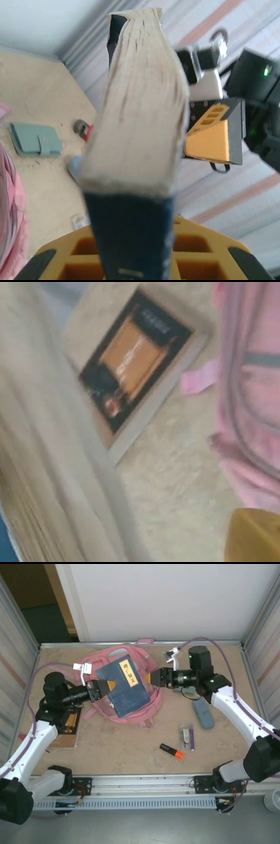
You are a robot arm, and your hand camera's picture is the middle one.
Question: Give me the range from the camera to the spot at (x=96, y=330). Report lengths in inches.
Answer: 25.4 inches

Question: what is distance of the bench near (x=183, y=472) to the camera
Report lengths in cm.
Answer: 46.8 centimetres

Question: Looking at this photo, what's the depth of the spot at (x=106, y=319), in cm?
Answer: 63.6 centimetres

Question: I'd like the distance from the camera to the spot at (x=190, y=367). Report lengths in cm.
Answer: 50.0 centimetres

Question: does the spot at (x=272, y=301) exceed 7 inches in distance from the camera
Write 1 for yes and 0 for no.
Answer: 1

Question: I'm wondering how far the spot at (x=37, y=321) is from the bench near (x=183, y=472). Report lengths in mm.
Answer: 367 millimetres

